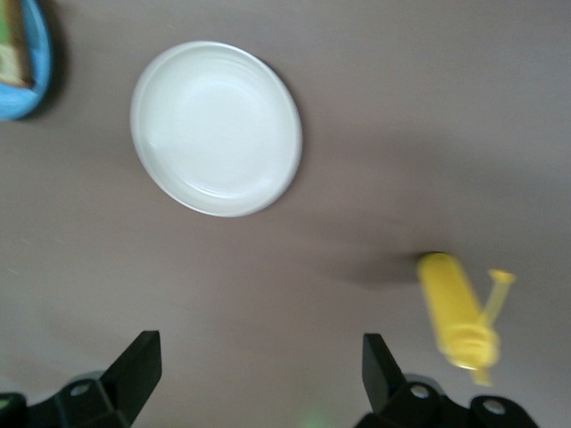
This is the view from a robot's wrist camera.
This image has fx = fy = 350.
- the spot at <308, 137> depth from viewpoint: 40.8 cm
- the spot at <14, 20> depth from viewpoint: 38.7 cm
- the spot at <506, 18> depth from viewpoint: 32.9 cm
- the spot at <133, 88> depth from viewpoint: 41.8 cm
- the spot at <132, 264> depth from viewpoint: 53.1 cm
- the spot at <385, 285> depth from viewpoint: 47.3 cm
